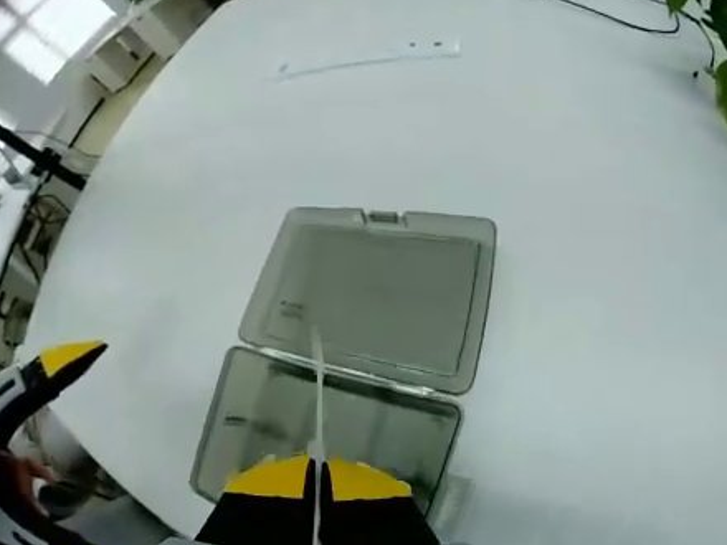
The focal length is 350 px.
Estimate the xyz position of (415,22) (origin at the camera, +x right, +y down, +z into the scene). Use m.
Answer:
(0.087, -0.360, 0.406)

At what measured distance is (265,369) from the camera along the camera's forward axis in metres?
0.257

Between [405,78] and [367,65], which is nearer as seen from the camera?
[405,78]

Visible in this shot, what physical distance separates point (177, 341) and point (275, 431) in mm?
145

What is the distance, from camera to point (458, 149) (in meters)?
0.291

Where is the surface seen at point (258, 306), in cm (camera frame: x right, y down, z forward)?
(-7.7, 2.4, 24.8)

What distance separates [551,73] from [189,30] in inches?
148.51

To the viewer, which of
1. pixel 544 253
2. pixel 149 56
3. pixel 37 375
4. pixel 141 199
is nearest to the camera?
pixel 37 375

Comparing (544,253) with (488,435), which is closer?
(488,435)

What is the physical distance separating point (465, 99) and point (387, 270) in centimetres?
20.9

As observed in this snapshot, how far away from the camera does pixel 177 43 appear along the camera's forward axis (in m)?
2.565

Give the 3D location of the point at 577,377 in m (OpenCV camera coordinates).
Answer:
(0.143, 0.064, 0.192)

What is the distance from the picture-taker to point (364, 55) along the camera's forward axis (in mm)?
399

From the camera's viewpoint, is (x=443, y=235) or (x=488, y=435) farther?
(x=443, y=235)

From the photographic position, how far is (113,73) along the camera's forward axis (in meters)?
2.889

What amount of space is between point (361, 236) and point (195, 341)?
183mm

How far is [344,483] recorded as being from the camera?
89 mm

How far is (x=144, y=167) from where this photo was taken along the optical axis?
476mm

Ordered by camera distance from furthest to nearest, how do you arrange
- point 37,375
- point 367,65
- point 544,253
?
point 367,65, point 544,253, point 37,375

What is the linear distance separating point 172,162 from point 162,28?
11.003 ft

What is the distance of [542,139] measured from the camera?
0.269 meters

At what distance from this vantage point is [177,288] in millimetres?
331

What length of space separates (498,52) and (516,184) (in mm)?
206
